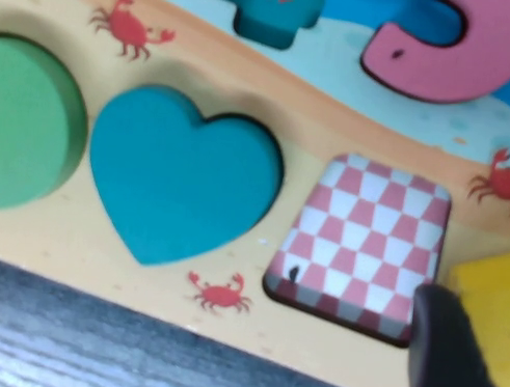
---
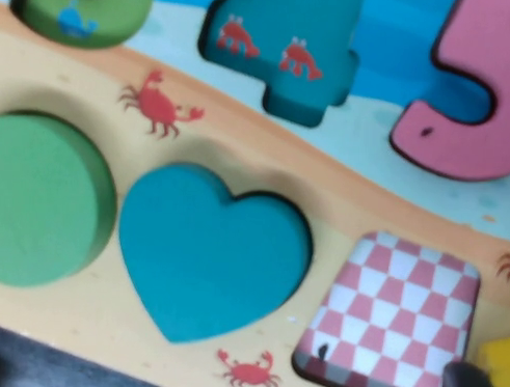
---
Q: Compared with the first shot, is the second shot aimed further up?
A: Yes
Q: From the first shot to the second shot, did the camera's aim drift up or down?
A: Up
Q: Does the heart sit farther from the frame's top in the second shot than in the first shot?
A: Yes
